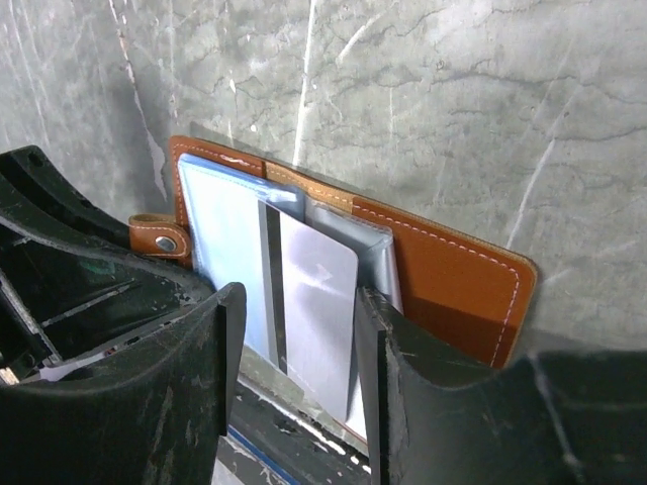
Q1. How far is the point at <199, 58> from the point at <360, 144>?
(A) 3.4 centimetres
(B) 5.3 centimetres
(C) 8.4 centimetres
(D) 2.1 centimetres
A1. (C) 8.4 centimetres

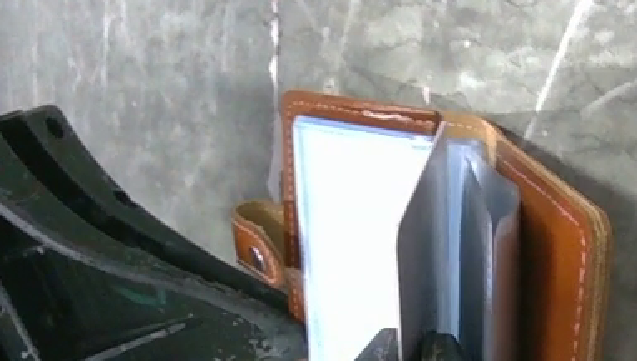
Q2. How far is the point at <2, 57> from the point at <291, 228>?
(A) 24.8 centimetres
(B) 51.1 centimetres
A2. (B) 51.1 centimetres

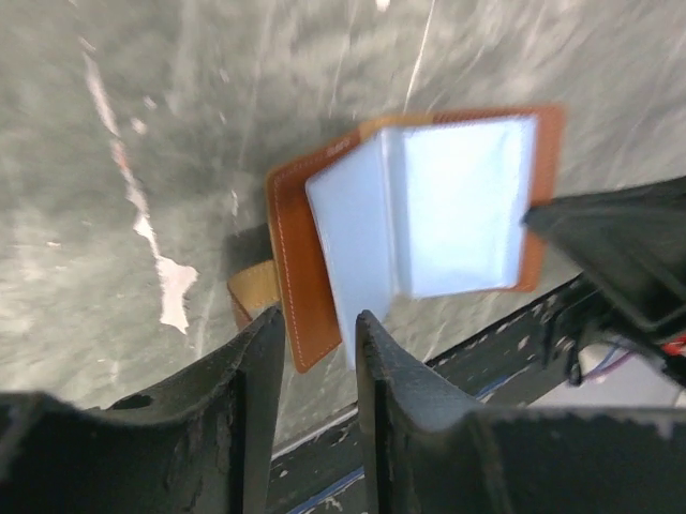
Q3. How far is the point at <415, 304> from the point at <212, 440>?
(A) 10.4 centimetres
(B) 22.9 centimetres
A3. (B) 22.9 centimetres

